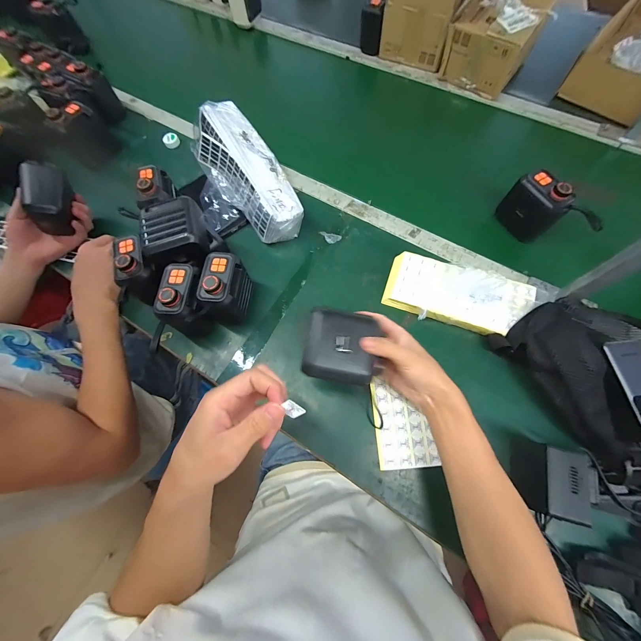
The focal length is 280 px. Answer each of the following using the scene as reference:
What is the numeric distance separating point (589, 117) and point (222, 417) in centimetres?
92.1

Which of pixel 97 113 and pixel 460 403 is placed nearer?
pixel 460 403

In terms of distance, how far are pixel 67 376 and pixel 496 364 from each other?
65.9cm

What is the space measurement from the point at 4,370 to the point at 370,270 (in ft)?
1.717

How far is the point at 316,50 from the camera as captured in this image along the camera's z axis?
0.748 meters

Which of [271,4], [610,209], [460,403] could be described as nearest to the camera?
[460,403]

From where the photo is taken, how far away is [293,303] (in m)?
0.477

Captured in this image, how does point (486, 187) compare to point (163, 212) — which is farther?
point (486, 187)

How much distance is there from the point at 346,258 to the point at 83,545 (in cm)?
163.3

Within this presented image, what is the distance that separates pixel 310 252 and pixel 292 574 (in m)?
0.467

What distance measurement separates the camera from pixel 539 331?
1.285 ft

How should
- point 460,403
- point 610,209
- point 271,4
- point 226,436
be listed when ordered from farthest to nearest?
1. point 271,4
2. point 610,209
3. point 460,403
4. point 226,436

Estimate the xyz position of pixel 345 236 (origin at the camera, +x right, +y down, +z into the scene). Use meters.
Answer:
(0.047, -0.159, 0.525)

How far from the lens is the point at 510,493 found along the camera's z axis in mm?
284

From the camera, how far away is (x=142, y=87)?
2.847 ft

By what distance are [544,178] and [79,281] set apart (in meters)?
0.777

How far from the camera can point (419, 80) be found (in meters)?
0.679

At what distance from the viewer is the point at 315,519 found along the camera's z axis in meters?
0.426

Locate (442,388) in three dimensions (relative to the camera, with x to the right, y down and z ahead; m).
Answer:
(0.144, 0.080, 0.325)

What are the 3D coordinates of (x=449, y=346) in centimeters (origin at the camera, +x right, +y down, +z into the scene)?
(21.1, 4.3, 45.3)

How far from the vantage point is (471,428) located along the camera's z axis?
12.33 inches

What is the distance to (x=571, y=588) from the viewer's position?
32.7cm

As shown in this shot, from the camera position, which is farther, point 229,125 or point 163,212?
point 229,125
